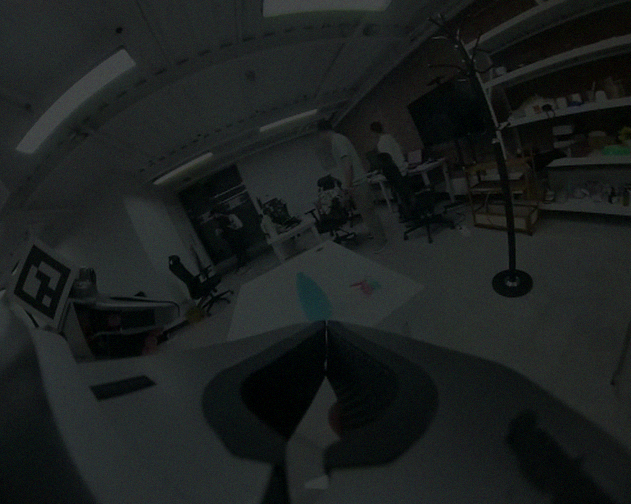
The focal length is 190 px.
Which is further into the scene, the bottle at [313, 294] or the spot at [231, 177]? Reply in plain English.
It's the spot at [231, 177].
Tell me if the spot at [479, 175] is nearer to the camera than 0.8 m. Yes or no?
no
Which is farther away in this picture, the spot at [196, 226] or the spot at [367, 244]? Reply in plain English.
Looks like the spot at [196, 226].
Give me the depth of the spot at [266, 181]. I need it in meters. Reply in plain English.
The depth is 4.8 m.
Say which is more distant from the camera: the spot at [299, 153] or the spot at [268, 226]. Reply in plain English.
My answer is the spot at [299, 153].
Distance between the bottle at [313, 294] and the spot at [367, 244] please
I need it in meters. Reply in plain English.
Close to 2.5 m.
